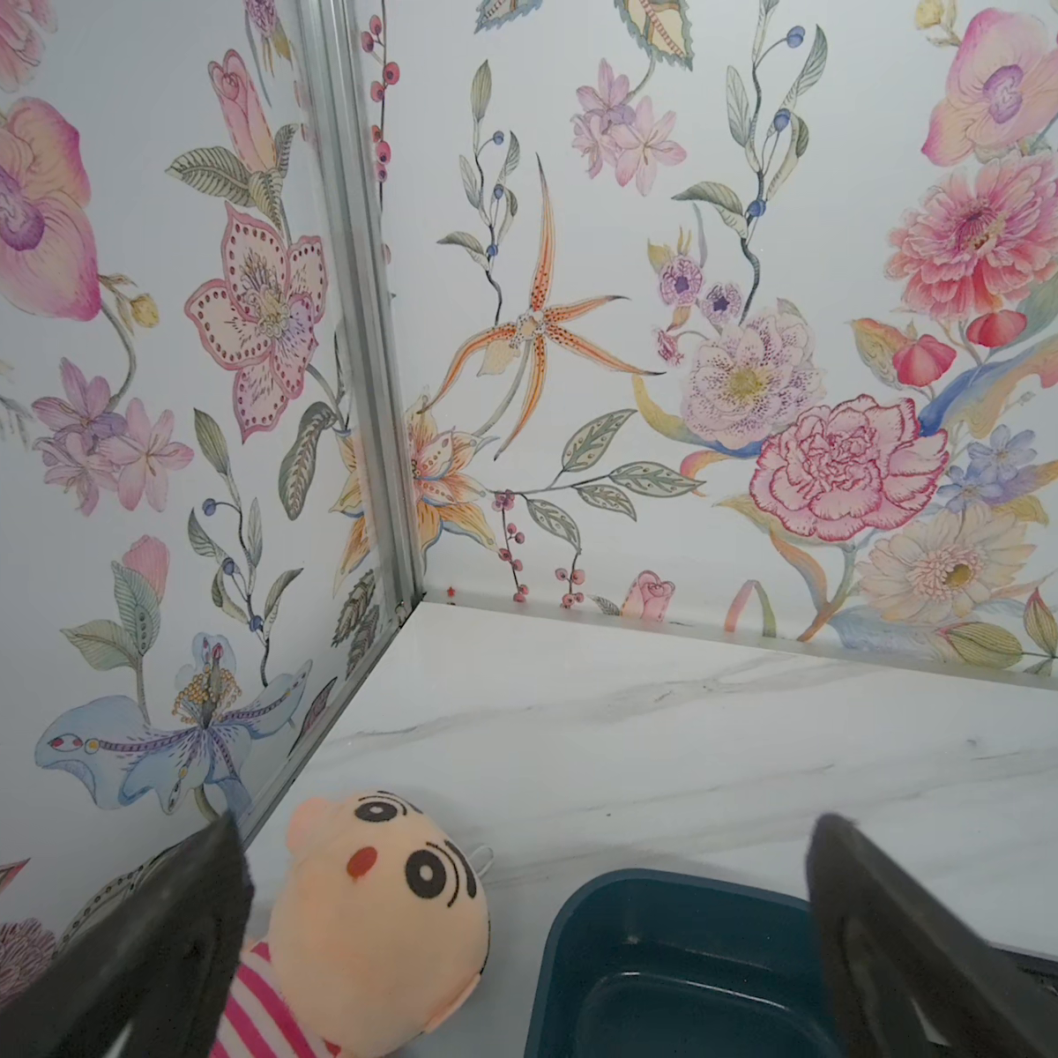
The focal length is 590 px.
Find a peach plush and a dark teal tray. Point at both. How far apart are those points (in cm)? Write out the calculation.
Peach plush: pixel (369, 957), depth ≈ 27.3 cm
Dark teal tray: pixel (681, 964), depth ≈ 32.4 cm
Difference in the image plane ≈ 16.1 cm
Depth difference = 32.4 - 27.3 = 5.1 cm
Straight-line distance = sqrt(difference in the image plane^2 + depth difference^2) = sqrt(16.1^2 + 5.1^2) = 16.9 cm
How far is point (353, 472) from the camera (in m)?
0.604
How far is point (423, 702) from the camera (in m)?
0.522
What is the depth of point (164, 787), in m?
0.412
